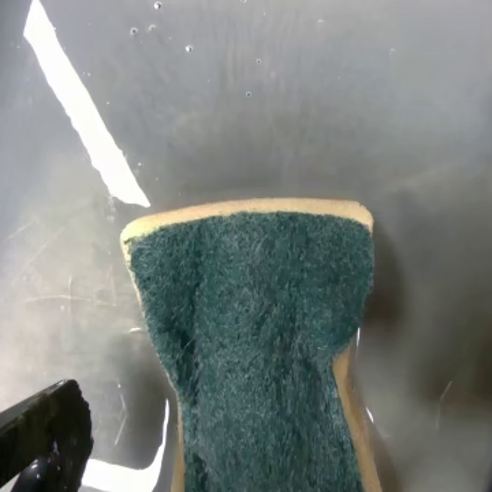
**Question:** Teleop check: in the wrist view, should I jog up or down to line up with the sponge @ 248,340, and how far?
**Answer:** Approximately 1.7 cm up.

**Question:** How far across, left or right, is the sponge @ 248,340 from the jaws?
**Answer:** For the sponge @ 248,340: 1.1 cm to the left.

